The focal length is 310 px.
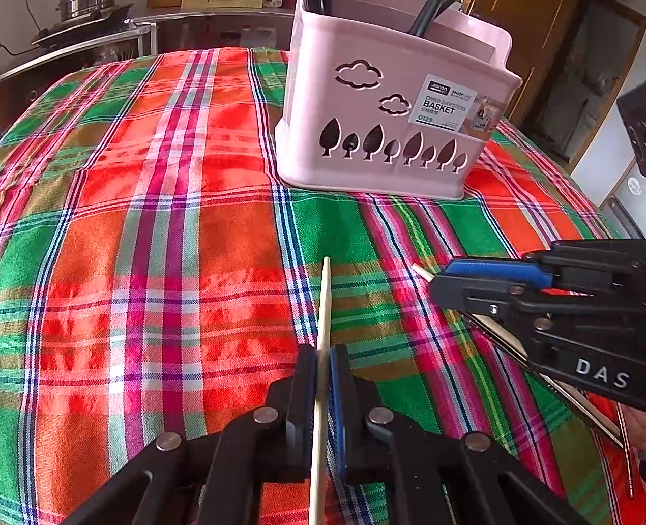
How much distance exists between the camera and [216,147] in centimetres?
20.6

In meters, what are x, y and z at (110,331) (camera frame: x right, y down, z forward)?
(-0.093, 0.029, 0.111)

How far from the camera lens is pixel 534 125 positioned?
101.03 inches

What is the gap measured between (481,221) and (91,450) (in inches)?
10.68

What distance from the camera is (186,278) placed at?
13.7 centimetres

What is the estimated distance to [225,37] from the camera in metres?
1.037

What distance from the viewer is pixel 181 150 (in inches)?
7.75

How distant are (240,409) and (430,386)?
8.2cm

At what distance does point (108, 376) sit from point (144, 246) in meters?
0.069

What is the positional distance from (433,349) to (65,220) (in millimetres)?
219

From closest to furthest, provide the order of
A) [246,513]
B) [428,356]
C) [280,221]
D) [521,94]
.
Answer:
1. [246,513]
2. [428,356]
3. [280,221]
4. [521,94]

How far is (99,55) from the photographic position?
2.328 ft

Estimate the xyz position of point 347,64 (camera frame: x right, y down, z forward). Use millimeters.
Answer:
(13, -104, 141)

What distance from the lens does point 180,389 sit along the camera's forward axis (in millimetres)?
106

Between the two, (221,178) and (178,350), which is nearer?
(178,350)

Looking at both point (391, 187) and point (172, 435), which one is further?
point (391, 187)

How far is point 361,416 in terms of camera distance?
7.7 cm
